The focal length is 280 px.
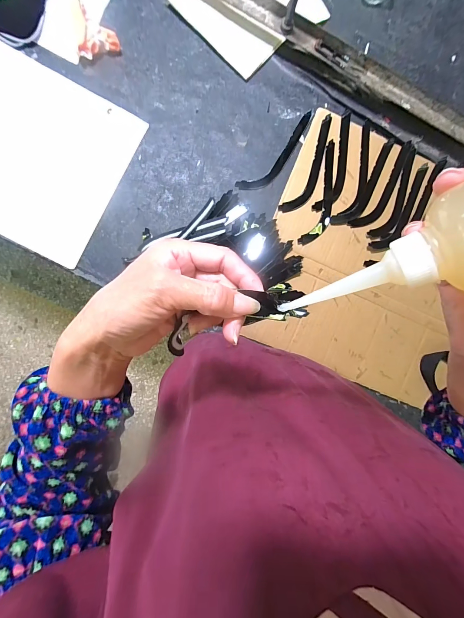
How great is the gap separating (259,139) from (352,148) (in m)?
0.193

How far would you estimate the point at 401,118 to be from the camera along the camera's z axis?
0.597 metres

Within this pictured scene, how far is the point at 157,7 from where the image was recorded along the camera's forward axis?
558 millimetres

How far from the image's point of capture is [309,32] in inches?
20.81

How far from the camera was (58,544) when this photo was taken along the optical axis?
0.698 ft

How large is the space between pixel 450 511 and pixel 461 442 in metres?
0.074

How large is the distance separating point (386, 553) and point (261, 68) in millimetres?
748

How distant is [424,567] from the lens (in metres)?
0.156

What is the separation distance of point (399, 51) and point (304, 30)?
0.813 feet

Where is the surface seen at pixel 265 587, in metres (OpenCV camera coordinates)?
(0.016, 0.138, 0.140)

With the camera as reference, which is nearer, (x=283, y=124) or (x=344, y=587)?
(x=344, y=587)

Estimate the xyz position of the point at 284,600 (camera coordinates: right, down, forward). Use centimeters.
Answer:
(2.5, 14.0, 13.6)

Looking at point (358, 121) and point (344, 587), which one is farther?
point (358, 121)

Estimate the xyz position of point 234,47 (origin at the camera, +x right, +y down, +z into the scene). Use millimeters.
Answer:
(6, -526, 567)

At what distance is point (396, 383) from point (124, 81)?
0.816 m

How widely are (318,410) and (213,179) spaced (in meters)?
0.474

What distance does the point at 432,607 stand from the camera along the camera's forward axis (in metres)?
0.141

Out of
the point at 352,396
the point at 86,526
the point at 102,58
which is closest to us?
the point at 86,526

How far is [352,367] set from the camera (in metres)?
0.580

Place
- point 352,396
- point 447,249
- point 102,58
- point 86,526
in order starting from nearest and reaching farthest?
point 447,249 < point 86,526 < point 352,396 < point 102,58

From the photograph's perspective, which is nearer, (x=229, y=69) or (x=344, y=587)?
(x=344, y=587)

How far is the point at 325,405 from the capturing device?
273 millimetres

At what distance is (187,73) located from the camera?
1.837 ft
